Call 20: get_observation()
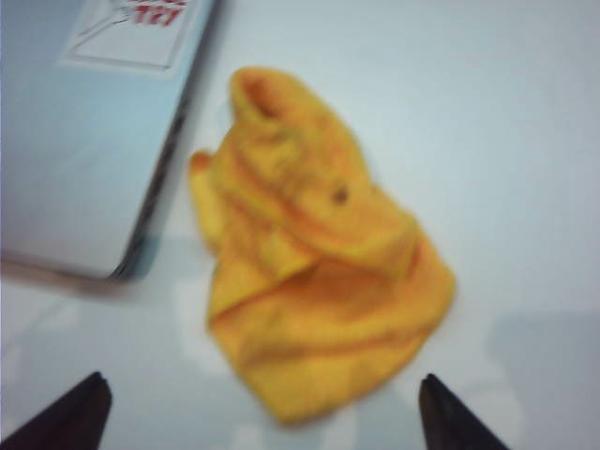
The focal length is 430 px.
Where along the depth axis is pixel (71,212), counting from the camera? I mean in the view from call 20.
Approximately 271 millimetres.
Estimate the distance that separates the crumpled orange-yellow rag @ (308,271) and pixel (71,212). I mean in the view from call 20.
Straight line: 155 millimetres.
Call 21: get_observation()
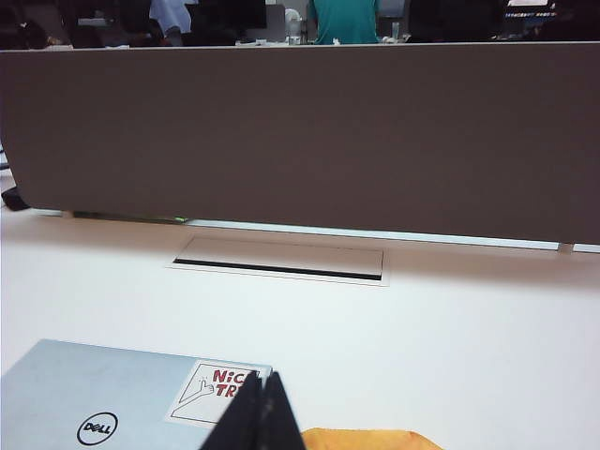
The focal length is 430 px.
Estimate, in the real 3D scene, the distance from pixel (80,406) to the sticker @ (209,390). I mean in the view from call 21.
Around 142 millimetres, point to point.
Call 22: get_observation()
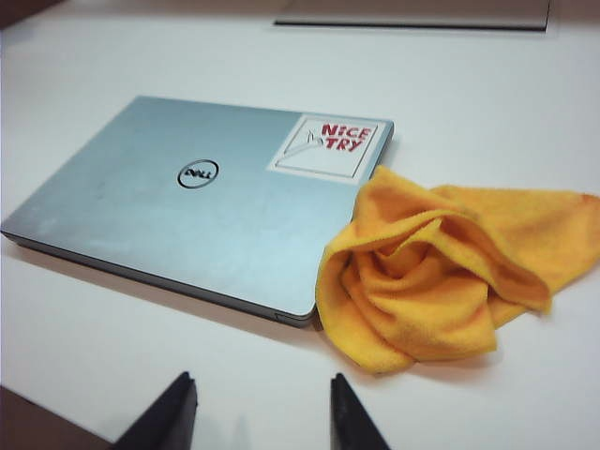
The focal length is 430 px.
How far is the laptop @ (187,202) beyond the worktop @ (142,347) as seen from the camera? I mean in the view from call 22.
67 millimetres more distance.
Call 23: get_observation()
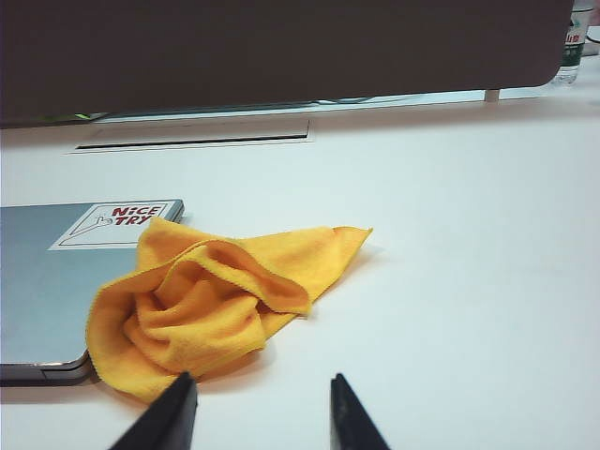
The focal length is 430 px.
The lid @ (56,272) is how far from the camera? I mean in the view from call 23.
I'd say 358 millimetres.
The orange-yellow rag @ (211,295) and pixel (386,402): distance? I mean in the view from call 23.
About 138 millimetres, straight-line.
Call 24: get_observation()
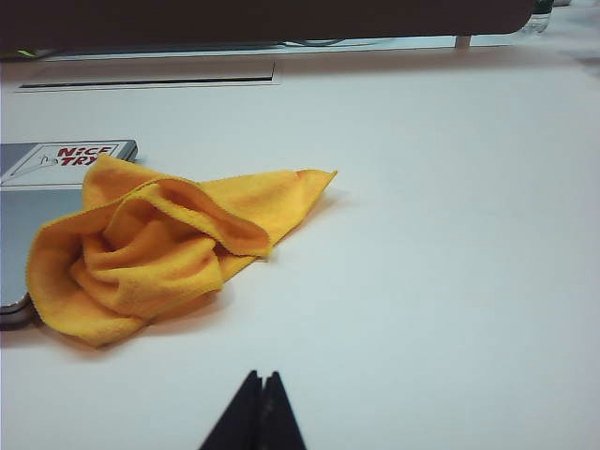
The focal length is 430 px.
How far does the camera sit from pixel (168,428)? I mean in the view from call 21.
Pixel (168,428) sits about 448 millimetres away.
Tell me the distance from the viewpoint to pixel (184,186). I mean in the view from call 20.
291 millimetres.
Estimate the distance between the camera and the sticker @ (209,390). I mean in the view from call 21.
Somewhere near 490 millimetres.
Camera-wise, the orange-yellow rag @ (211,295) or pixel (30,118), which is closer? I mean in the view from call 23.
The orange-yellow rag @ (211,295) is in front.
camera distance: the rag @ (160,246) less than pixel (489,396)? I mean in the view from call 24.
no
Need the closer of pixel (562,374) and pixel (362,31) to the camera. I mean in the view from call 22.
Pixel (562,374), by the look of it.
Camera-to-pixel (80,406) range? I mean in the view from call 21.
477 millimetres from the camera.
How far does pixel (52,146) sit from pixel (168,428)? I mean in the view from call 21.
Roughly 644 millimetres.
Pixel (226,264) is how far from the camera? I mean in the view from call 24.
301 millimetres from the camera.
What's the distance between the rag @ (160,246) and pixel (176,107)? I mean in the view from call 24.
Estimated: 314 millimetres.
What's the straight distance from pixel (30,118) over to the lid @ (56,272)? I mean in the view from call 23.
Best guess: 599 millimetres.
